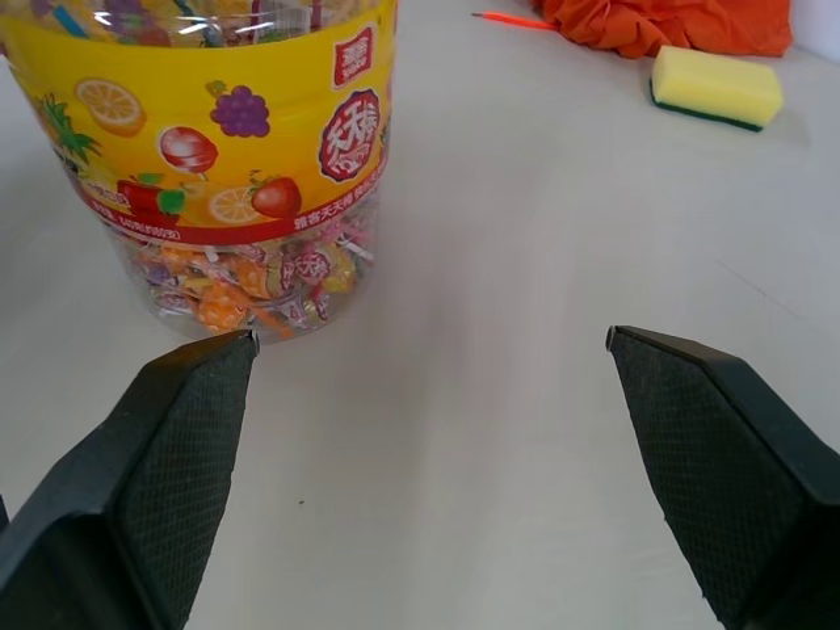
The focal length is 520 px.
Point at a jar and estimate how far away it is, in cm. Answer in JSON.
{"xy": [222, 145], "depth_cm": 16.4}
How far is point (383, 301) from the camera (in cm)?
28.0
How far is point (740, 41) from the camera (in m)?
0.542
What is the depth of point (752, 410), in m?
0.066
